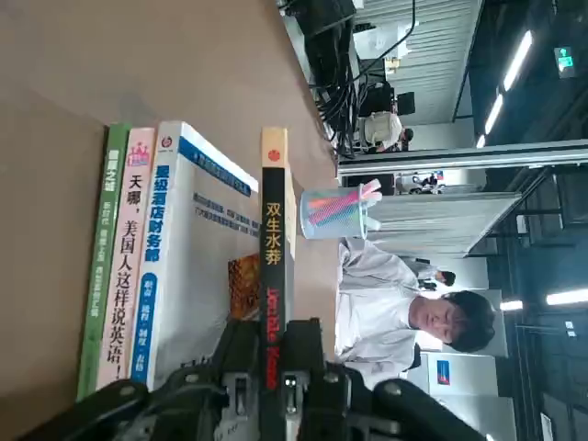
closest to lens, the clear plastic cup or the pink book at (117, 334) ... the pink book
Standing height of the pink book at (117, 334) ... 2.6 cm
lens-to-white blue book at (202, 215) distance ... 20.2 cm
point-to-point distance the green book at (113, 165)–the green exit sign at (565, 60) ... 463.1 cm
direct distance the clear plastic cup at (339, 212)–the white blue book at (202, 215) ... 36.8 cm
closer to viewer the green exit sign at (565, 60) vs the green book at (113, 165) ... the green book
